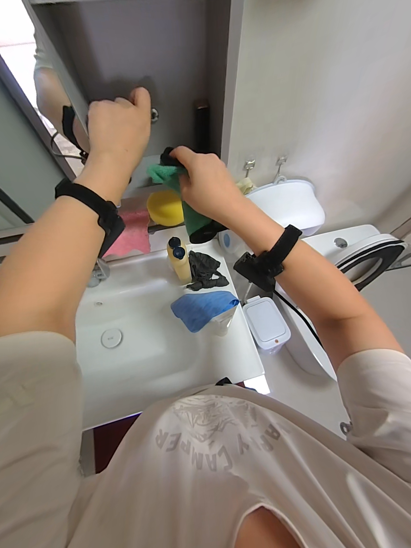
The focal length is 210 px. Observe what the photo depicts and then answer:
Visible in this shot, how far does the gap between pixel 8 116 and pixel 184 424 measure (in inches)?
66.23

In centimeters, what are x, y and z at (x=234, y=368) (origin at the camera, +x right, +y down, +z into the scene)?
(8.2, 27.1, 59.3)

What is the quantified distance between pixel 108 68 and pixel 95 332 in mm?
712

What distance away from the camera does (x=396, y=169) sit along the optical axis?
763 millimetres

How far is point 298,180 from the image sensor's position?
1.986 feet

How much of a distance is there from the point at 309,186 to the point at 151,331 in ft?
2.331

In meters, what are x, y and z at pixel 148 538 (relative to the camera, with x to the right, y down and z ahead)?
(-0.040, 0.185, 0.145)

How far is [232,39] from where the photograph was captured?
9.64 inches

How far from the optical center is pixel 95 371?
0.732 metres

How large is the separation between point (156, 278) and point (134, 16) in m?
0.603

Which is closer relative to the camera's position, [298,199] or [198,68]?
[198,68]

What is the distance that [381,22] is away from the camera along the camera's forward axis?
0.371m

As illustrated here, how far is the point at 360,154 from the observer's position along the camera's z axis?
0.669 meters

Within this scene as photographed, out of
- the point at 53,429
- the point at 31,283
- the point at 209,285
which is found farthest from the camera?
the point at 209,285

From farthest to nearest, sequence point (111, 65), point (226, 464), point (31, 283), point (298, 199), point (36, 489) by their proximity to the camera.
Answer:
point (298, 199) → point (111, 65) → point (226, 464) → point (31, 283) → point (36, 489)

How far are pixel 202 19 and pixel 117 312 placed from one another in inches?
29.71

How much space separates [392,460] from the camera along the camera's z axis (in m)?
0.171

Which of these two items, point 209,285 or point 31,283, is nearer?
point 31,283

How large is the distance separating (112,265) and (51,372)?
0.612 m

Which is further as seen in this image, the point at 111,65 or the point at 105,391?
the point at 105,391

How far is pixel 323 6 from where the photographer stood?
33.8 cm

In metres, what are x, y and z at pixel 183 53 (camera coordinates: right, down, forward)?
(-0.033, -0.331, 0.310)

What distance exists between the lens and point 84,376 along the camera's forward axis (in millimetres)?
716
